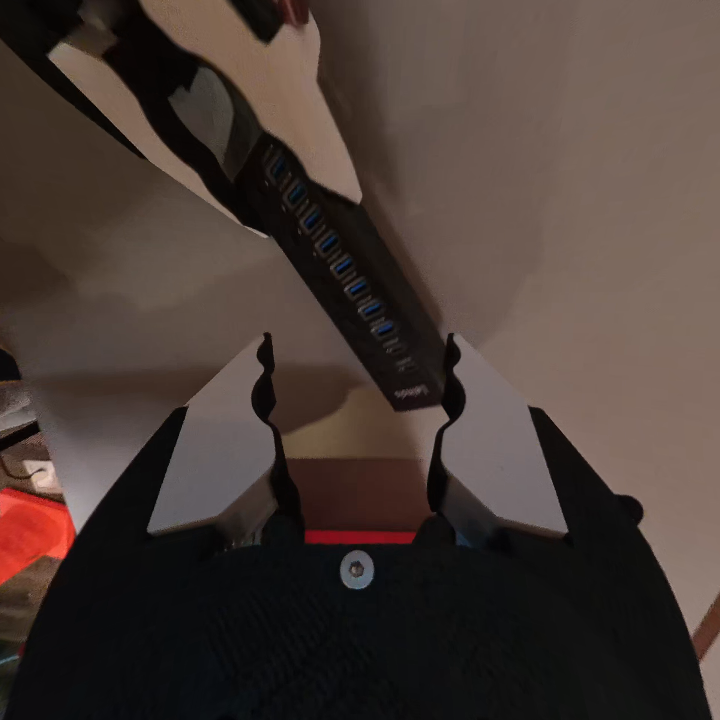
**Question:** How far back is point (172, 341) relative to point (242, 223), as seen by the camera (cm)?
**Answer:** 5.1

**Question:** what is distance of the hub near (350, 280) to the camera
Report lengths in cm.
**Answer:** 15.9

**Question:** Find the distance between point (397, 329) and the camera. Report lengths in cm.
**Answer:** 16.3

**Question:** i need the depth for point (655, 94)
Report lengths in cm.
**Answer:** 15.5

**Question:** Pick the farther one: point (119, 231) or point (15, 397).
**Answer:** point (15, 397)

